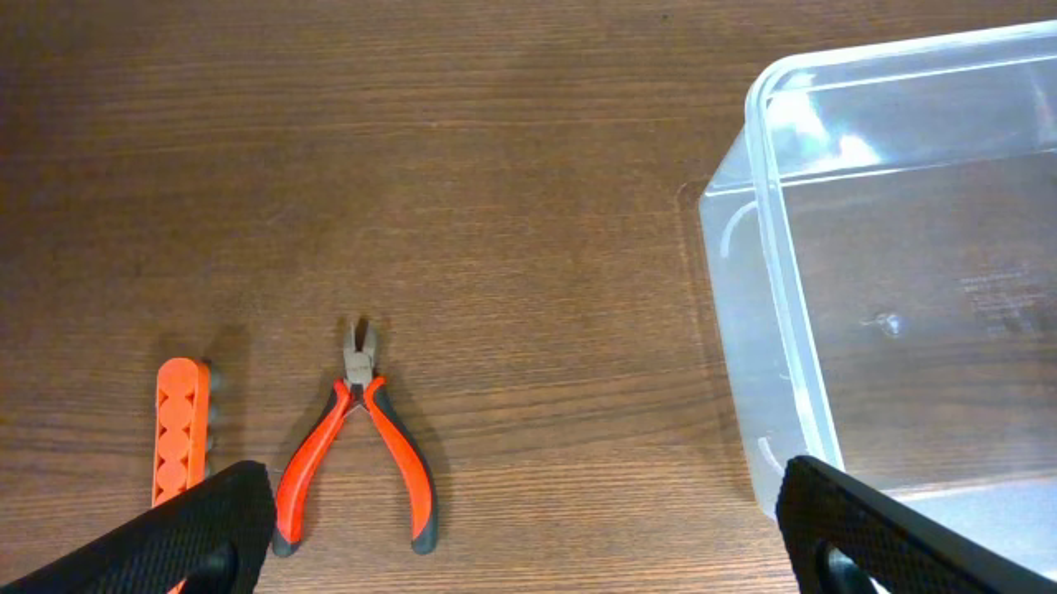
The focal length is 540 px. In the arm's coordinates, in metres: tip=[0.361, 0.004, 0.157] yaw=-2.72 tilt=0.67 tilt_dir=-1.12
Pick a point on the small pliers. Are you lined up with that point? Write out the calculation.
Small pliers: at (360, 386)
Spot straight below the gripper: (537, 442)
Error right in the picture ~ -0.085 m
Error up in the picture ~ 0.026 m
Picture right, in the arm's axes = (cos(yaw), sin(yaw)) = (cos(-2.72), sin(-2.72)) = (-0.912, -0.409)
Picture up, in the arm's axes = (-sin(yaw), cos(yaw)) = (0.409, -0.912)
Move = error right * picture right + error up * picture up = -0.085 * (-0.912, -0.409) + 0.026 * (0.409, -0.912) = (0.088, 0.011) m
Target = tip + move = (0.361, 0.004) + (0.088, 0.011) = (0.449, 0.015) m
Distance to move = sqrt(0.088**2 + 0.011**2) = 0.089 m
Lined up (within 0.02 m)? 0.089 >= 0.02, so no
